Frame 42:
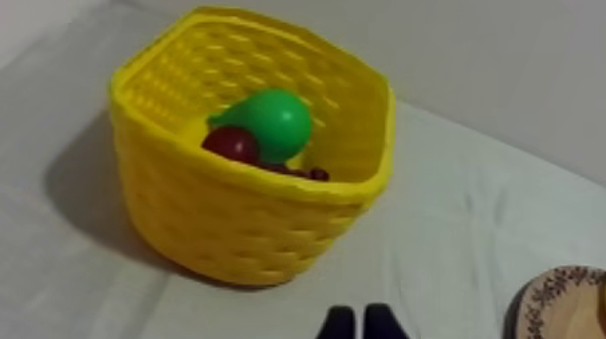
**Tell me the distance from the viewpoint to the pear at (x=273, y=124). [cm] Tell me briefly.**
It's roughly 42.6 centimeters from the lens.

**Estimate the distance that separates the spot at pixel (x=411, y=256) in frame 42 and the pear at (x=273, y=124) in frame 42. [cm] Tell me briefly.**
approx 15.9 centimeters

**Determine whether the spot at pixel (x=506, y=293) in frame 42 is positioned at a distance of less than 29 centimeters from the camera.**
No.

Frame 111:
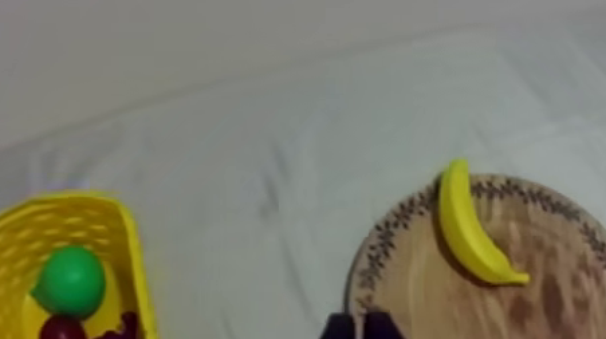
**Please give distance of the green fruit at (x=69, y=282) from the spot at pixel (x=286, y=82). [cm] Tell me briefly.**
Around 37.1 centimeters.

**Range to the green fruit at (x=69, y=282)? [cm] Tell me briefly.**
Looks like 45.7 centimeters.

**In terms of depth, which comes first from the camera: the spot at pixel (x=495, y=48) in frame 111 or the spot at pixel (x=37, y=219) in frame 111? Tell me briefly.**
I'd say the spot at pixel (x=37, y=219) in frame 111.

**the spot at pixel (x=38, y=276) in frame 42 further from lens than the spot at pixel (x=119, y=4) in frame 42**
No.

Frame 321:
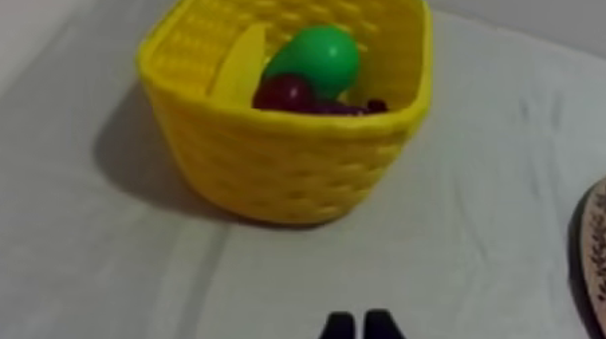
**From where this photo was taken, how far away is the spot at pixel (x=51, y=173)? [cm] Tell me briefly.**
Roughly 38.1 centimeters from the viewpoint.

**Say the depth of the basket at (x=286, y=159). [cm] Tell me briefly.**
29.1 centimeters or so.

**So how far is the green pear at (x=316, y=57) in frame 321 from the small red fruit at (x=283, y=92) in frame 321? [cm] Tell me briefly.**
Somewhere around 5.2 centimeters.

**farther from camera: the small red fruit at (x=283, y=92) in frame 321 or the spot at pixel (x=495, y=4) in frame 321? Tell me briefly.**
The spot at pixel (x=495, y=4) in frame 321 is further away.

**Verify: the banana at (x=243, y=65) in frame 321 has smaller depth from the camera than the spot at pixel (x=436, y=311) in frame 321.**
No.

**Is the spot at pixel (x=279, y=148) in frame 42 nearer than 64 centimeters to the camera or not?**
Yes.

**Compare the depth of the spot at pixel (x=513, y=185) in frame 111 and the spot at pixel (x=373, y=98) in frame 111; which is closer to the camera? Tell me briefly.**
The spot at pixel (x=513, y=185) in frame 111 is nearer the lens.

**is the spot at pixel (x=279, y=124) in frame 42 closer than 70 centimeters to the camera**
Yes.

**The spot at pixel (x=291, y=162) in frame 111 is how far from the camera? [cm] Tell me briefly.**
Looks like 61.3 centimeters.

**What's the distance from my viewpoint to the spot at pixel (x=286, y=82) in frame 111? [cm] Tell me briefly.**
It's about 67.4 centimeters away.

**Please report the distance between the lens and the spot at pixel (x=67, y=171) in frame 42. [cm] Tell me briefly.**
About 39.3 centimeters from the camera.

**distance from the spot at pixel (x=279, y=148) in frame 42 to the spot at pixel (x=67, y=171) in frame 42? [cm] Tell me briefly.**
Close to 17.8 centimeters.

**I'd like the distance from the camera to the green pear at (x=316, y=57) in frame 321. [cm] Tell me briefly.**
41.3 centimeters, roughly.

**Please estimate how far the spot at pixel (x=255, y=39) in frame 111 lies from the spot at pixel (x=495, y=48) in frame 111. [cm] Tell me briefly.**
About 34.8 centimeters apart.

